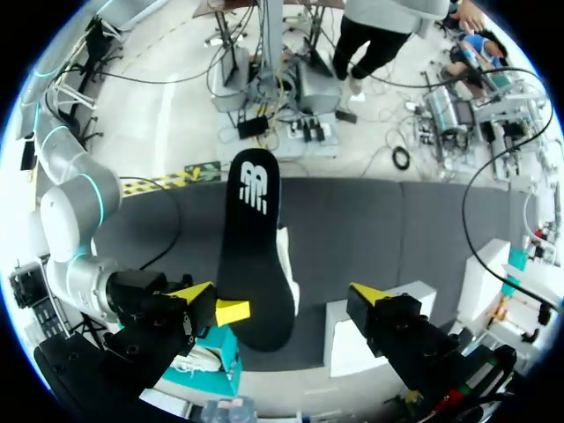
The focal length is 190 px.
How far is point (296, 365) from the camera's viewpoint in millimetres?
544

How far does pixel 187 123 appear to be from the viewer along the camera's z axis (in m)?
1.18

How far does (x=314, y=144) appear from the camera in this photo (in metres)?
1.12

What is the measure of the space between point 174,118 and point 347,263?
157.5cm

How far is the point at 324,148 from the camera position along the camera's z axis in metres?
1.14

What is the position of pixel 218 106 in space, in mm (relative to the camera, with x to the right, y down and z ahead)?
(-400, -677, 942)

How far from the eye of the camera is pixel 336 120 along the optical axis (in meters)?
1.18

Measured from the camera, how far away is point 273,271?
19.4 centimetres

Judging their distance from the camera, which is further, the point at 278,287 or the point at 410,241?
the point at 410,241

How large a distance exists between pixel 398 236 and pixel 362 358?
0.42 m

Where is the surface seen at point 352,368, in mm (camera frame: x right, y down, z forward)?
(234, 519, 445)

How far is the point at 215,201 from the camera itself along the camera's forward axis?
0.49 meters

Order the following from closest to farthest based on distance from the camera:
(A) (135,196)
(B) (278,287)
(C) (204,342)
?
(B) (278,287), (C) (204,342), (A) (135,196)

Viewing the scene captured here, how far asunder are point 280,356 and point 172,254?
1.694 feet

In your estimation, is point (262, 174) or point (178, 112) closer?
point (262, 174)

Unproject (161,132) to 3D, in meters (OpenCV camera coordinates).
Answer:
(-1.009, -0.698, 1.184)

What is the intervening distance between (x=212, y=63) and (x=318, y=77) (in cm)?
101.6

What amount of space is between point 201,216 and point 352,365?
2.227ft

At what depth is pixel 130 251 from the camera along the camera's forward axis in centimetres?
49.2

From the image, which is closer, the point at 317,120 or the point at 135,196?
the point at 135,196

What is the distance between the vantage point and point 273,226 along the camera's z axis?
7.68 inches

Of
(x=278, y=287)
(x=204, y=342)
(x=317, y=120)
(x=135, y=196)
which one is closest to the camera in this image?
(x=278, y=287)

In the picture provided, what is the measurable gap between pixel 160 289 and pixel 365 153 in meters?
1.41
